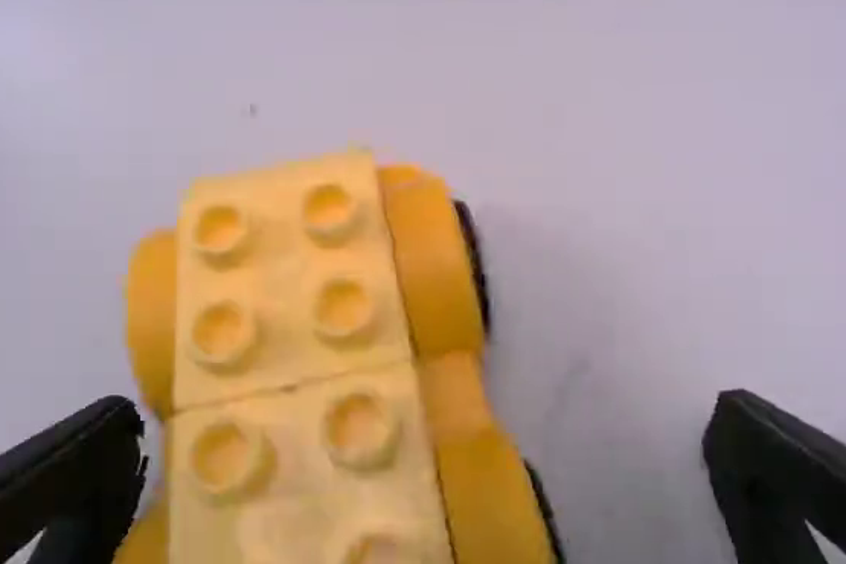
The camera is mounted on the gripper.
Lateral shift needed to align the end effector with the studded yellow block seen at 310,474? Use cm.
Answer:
Best guess: 1.4 centimetres left.
